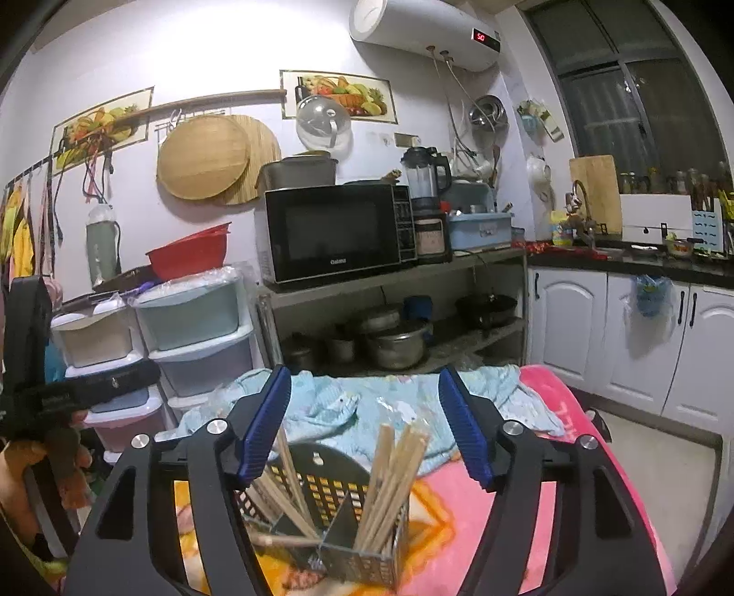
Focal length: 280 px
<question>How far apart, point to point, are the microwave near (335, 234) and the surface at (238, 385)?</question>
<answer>493 millimetres.</answer>
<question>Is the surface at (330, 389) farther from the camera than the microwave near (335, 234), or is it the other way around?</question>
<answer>The microwave near (335, 234).</answer>
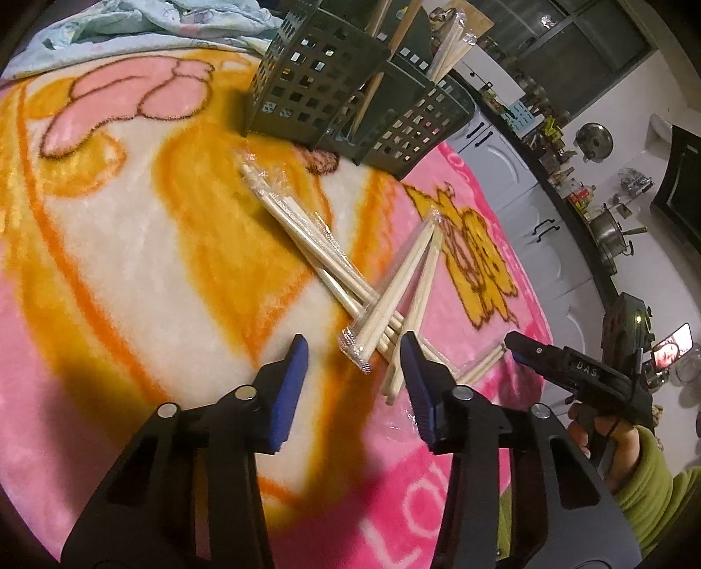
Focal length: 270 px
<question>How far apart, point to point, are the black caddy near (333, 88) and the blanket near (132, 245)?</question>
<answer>163 millimetres.</answer>
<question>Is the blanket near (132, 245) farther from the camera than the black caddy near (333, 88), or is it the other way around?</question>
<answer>The black caddy.</answer>
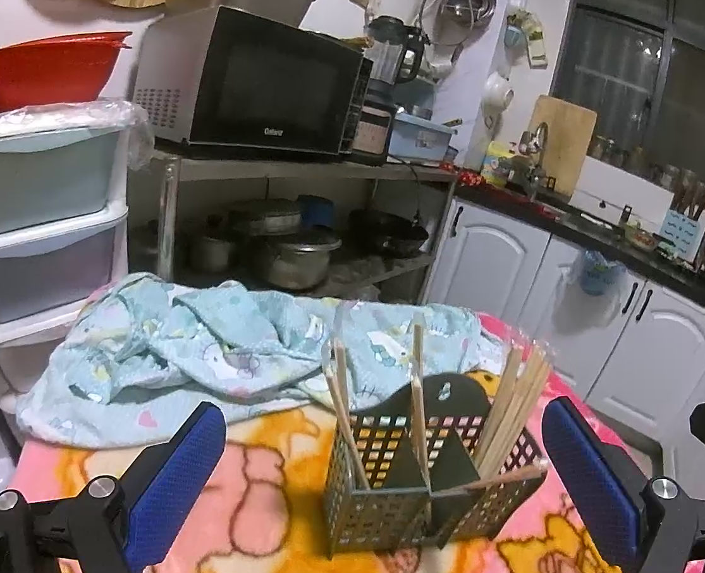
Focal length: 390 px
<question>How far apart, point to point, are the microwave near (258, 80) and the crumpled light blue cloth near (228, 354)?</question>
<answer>505 millimetres.</answer>
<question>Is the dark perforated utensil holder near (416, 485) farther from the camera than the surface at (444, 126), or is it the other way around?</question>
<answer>The surface at (444, 126).</answer>
